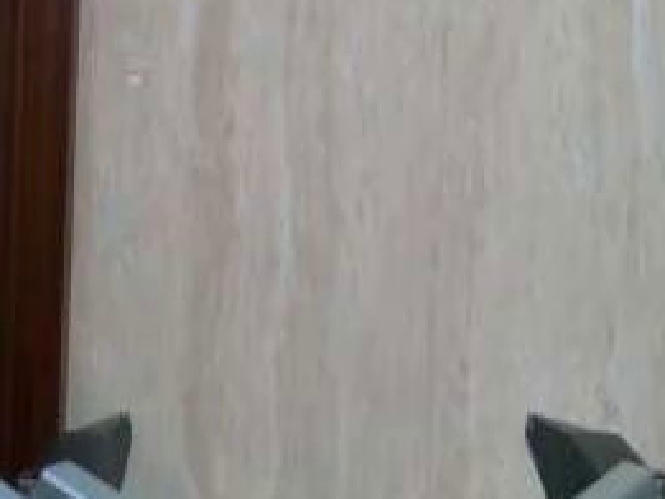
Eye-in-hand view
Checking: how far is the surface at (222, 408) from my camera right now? approx. 0.551 m
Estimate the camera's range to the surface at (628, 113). approx. 0.559 m
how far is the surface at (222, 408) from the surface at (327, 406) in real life approx. 0.069 m
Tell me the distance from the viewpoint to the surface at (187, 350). approx. 0.548 m
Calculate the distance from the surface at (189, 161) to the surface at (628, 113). approx. 0.294 m
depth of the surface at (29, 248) approx. 0.519 m
